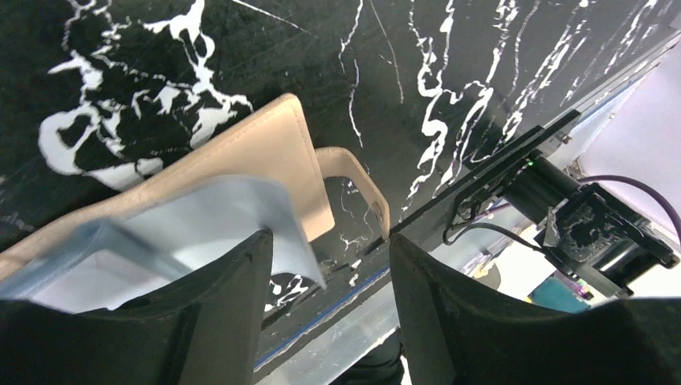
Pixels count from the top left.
> Check whether the pale blue card seen at (217, 216) lies right of the TCP. Yes or no?
No
> Give the lateral move that would center the gripper on the card holder seen at (257, 148). (Unit: mm)
Left 26 mm
